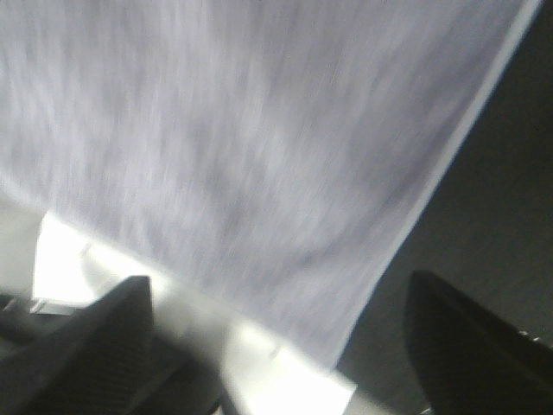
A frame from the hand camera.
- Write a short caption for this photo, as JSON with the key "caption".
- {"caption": "A blurry close-up of a pale grey cloth-like surface with dark shapes along the bottom"}
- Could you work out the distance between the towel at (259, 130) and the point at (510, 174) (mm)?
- around 129mm
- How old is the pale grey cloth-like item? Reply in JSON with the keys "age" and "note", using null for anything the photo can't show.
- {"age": null, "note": "The photo can't show how old the item is."}
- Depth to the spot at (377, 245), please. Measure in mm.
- around 245mm
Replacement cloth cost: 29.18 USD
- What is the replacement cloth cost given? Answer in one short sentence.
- The replacement cloth cost is 29.18 USD.
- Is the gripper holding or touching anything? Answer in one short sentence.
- The picture is too blurry to tell whether the gripper is touching anything, but nothing is clearly held in it.
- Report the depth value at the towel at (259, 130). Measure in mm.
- around 243mm
